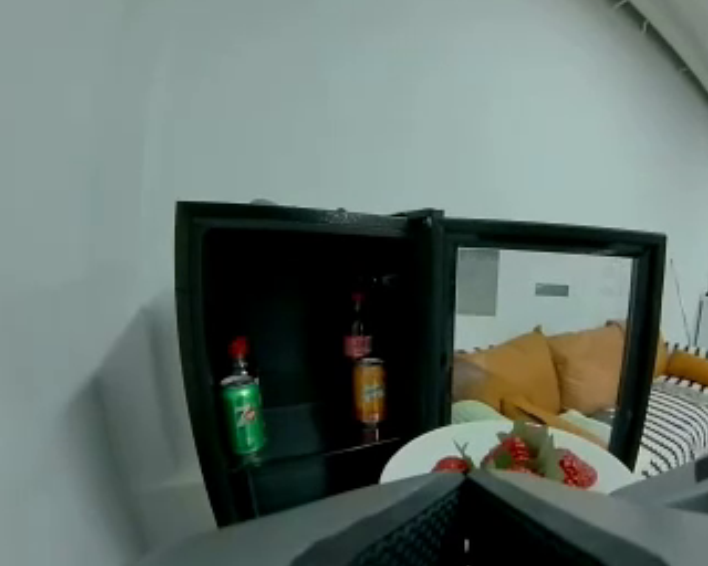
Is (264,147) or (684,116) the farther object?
(684,116)

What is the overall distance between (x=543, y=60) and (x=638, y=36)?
1.197m

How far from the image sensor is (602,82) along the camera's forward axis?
1305 millimetres

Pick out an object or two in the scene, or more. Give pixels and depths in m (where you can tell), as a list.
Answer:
- plate (441,449)
- fridge (304,374): 0.720 m

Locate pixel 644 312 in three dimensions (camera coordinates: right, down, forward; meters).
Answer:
(0.442, 0.044, 0.385)

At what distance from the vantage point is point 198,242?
44.6cm

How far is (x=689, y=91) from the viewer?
1.643 meters

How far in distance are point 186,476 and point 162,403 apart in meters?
0.209

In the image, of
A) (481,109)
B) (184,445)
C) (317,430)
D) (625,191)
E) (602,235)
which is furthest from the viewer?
(625,191)

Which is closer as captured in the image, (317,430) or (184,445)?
(317,430)

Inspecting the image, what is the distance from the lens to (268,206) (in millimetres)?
472

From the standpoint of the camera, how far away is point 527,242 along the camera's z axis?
454mm

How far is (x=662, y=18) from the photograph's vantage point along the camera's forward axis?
4.102 feet

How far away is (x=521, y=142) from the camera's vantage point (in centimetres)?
117.6

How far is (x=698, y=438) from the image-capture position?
0.723 meters

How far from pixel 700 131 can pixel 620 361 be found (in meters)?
3.122

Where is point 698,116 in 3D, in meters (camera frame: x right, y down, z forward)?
(2.794, -1.559, 1.710)

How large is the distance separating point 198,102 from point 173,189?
0.777ft
